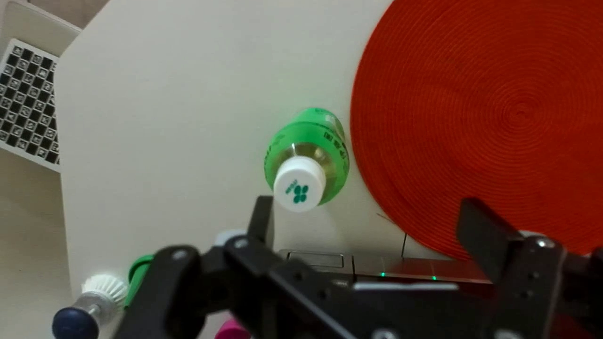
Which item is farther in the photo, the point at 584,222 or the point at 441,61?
the point at 584,222

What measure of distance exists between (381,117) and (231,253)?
0.312 metres

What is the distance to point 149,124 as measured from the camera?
413 mm

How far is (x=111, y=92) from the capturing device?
0.407m

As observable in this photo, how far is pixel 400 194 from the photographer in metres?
0.408

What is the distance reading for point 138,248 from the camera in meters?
0.456

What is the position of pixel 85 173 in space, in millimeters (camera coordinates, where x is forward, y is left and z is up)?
(435, 273, -3)

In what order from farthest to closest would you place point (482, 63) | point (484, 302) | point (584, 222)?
1. point (584, 222)
2. point (482, 63)
3. point (484, 302)

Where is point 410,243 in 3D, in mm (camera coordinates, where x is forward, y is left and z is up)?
(426, -132, -90)

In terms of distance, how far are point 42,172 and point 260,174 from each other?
0.506m

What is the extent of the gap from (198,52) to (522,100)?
1.179ft

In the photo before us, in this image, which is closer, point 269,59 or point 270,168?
point 270,168

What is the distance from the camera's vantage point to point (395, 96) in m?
0.382

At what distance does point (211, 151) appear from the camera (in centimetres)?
41.6

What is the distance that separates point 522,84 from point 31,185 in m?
0.825

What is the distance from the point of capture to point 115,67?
0.399 meters

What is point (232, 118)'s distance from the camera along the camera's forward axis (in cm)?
40.4

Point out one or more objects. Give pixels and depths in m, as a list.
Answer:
- brush (90,306): 0.423 m
